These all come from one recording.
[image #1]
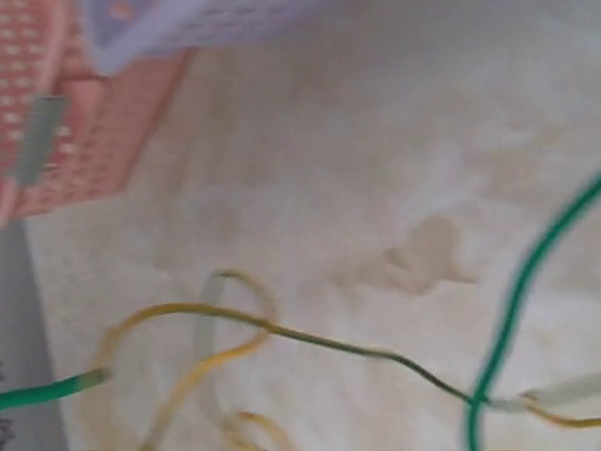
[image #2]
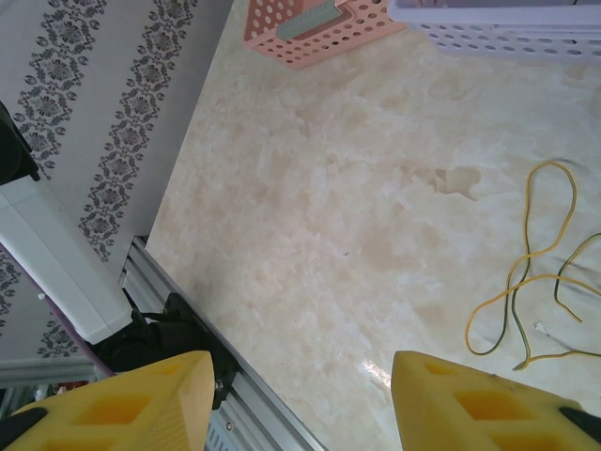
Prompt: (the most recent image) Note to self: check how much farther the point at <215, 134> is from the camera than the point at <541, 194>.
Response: 33.3 centimeters.

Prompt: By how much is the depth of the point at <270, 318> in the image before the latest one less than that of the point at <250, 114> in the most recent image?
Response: 19.9 centimeters.

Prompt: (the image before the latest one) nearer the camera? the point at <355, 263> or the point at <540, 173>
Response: The point at <540, 173>.

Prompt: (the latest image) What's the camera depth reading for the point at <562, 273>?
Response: 25.1 centimeters.

